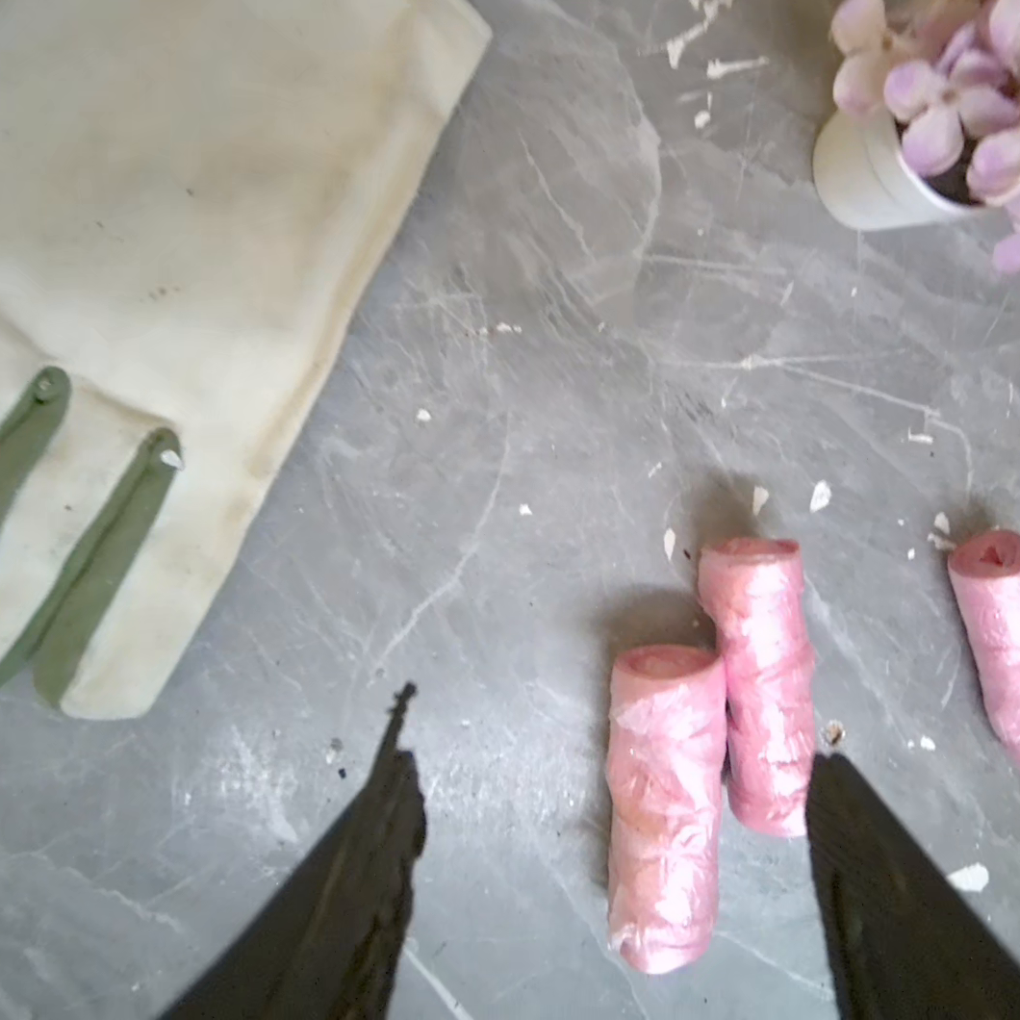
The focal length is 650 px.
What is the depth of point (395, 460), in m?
0.231
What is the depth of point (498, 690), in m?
0.242
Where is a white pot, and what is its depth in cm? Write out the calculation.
Position in the image: (874, 191)
Opposite edges: (823, 127), (920, 224)
Size in the image = √((920 − 823)² + (224 − 127)²) = 137 px
Physical size ≈ 5.3 cm
Distance = focal length × physical size ÷ size in the image = 650 × 5.3 ÷ 137 = 25.1 cm
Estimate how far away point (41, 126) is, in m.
0.193
